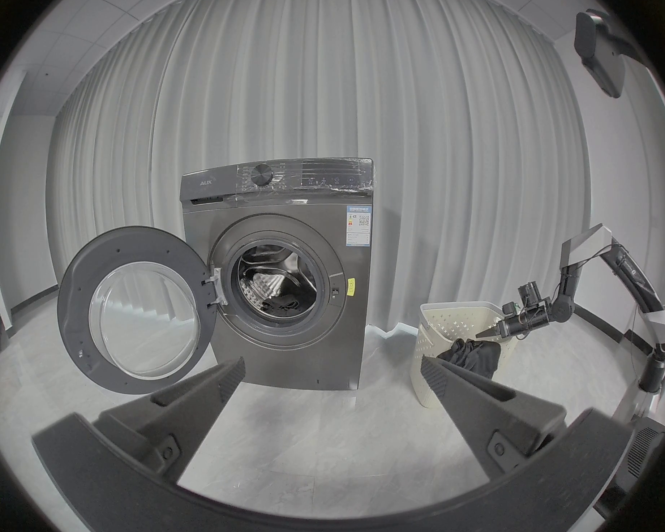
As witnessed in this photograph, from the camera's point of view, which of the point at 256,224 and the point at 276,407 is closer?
the point at 256,224

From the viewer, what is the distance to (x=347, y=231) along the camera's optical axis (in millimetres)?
505

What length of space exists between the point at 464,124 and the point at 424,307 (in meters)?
0.988

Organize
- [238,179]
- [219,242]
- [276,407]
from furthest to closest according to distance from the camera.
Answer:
[276,407] > [219,242] > [238,179]

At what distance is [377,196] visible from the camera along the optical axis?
0.933 m

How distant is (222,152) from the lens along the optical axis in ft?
2.793

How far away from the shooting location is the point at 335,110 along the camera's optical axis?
2.602 ft

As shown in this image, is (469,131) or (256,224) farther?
(469,131)

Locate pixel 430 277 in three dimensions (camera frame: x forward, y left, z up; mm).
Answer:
(973, -548, -65)

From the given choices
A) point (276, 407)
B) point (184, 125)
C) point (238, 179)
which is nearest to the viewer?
point (238, 179)

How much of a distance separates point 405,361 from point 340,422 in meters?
0.454

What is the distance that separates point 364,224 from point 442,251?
0.657 metres

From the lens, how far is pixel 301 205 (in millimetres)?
485

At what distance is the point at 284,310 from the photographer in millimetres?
721

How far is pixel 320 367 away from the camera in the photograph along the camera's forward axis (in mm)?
646

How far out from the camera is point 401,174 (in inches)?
32.40

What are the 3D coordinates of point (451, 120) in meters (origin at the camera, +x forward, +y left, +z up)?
(0.722, -0.627, 0.760)

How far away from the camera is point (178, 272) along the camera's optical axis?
1.385 ft

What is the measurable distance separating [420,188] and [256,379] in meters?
1.199

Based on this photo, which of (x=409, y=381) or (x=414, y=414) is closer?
(x=414, y=414)

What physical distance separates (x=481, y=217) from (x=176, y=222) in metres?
1.752

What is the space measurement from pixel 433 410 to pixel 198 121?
177.1 cm

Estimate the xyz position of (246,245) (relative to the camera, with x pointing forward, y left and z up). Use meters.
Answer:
(0.524, 0.254, 0.061)
